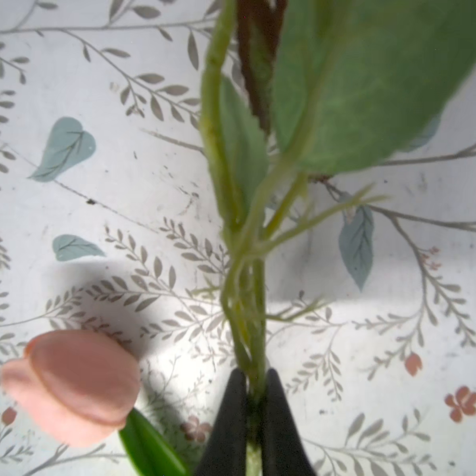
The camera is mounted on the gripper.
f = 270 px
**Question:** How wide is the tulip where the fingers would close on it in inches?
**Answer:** 1.8 in

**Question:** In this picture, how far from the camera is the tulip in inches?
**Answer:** 3.8 in

